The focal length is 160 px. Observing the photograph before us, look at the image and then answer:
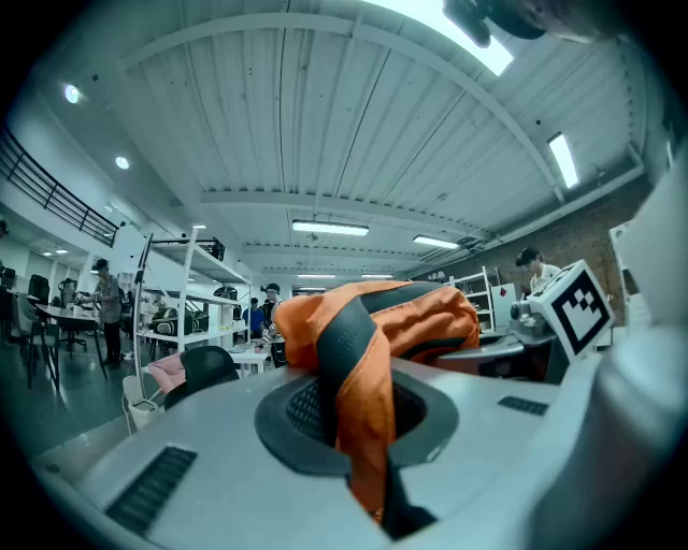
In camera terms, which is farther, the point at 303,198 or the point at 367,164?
the point at 303,198

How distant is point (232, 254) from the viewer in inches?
126.38

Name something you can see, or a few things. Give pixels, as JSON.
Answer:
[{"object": "bag", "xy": [414, 317]}]

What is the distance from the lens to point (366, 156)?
1625 mm

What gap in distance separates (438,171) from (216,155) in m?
2.731

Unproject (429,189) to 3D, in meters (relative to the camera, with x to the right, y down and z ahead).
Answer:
(1.235, -1.287, 2.123)

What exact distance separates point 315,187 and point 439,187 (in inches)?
71.18

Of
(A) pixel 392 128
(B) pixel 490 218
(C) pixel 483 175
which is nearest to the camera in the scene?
(A) pixel 392 128

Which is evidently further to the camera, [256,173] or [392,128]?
[256,173]

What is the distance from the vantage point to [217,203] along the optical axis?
5.954ft

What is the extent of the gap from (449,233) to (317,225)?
3050 mm

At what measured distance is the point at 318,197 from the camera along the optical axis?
2.102 m

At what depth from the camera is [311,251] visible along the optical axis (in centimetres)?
409.6

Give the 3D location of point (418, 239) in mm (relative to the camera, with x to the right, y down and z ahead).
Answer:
(1371, -695, 2926)

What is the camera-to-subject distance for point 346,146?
1494 mm

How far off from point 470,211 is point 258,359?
4137 mm

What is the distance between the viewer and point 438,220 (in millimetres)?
2795

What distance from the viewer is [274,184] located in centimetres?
193.7
